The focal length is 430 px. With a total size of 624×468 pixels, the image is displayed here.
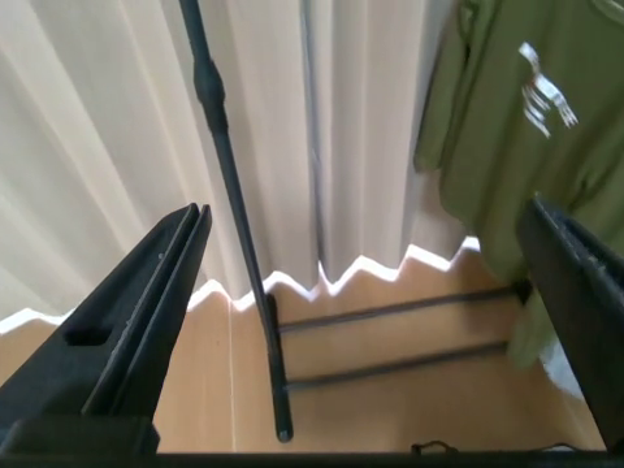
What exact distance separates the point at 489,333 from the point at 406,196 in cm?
48.3

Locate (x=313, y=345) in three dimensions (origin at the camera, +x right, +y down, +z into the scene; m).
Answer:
(0.005, 0.310, 1.191)

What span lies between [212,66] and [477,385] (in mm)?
997

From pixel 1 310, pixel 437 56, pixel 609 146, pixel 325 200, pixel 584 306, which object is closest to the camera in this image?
pixel 584 306

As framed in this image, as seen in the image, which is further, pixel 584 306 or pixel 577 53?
pixel 577 53

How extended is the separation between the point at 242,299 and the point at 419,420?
0.593m

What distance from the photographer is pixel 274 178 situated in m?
0.980

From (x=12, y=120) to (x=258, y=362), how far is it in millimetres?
780

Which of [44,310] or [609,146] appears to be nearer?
[609,146]

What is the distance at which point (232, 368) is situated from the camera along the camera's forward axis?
1160mm

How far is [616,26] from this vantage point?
0.447 meters

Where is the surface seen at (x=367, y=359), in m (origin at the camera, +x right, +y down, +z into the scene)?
(0.151, 0.342, 1.156)

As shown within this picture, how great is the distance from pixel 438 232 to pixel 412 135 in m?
0.412

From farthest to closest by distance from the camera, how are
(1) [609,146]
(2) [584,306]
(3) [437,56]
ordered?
(3) [437,56] → (1) [609,146] → (2) [584,306]

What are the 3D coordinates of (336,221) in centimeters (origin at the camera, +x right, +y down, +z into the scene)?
(6.1, -3.2, 107.1)

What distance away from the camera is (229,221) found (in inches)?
40.24

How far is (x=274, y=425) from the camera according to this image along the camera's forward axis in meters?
1.057

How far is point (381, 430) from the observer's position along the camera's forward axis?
1.033 m

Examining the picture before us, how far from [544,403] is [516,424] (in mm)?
95

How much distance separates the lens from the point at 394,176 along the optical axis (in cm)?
99.1

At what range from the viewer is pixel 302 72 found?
2.389 ft

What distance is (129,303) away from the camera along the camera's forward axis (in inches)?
4.11

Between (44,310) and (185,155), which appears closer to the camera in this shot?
(185,155)
